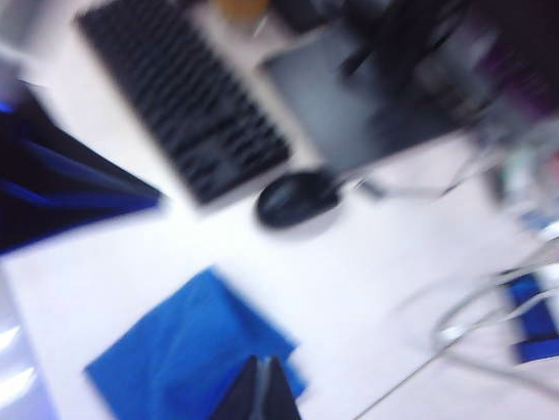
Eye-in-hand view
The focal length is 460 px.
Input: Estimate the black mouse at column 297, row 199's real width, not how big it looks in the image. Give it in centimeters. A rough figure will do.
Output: 6 cm
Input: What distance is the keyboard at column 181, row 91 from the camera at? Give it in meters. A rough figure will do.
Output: 0.60 m
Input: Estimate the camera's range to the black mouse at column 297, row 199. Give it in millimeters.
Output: 540 mm
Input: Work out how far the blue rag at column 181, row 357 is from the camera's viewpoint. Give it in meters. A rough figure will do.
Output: 0.40 m
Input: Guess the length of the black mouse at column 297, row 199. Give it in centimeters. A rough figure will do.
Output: 10 cm
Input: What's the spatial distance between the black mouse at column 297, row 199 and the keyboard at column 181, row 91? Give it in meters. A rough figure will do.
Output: 0.21 m
